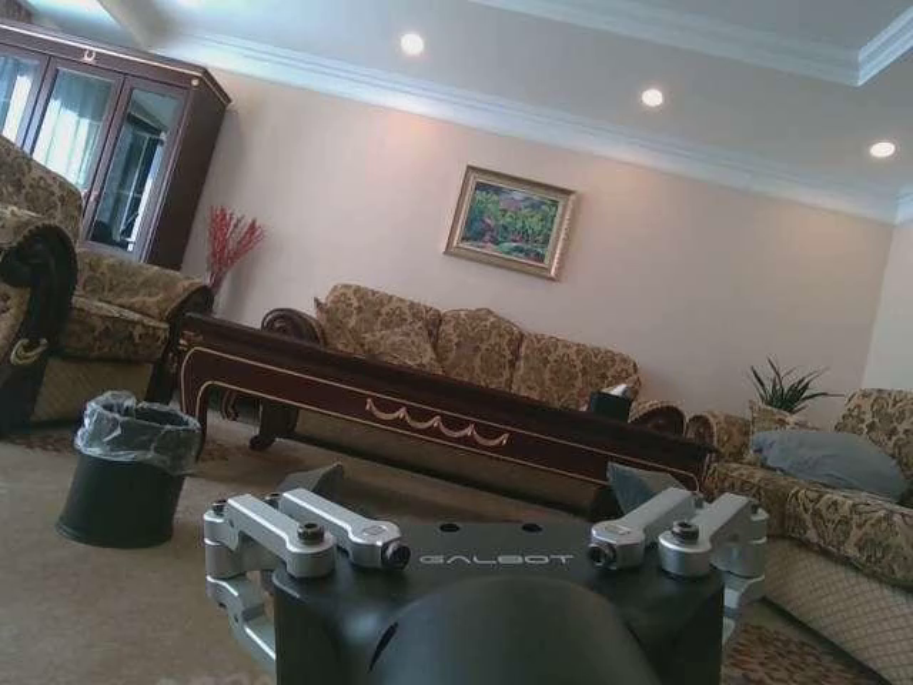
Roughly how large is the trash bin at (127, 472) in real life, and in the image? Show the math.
Real size ≈ 33.4 cm
Opposite edges: (105, 545), (149, 403)
Size in the image = sqrt((149 - 105)^2 + (545 - 403)^2) = 149 px
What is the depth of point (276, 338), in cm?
169.7
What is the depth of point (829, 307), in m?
3.739
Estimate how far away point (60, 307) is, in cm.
171.2
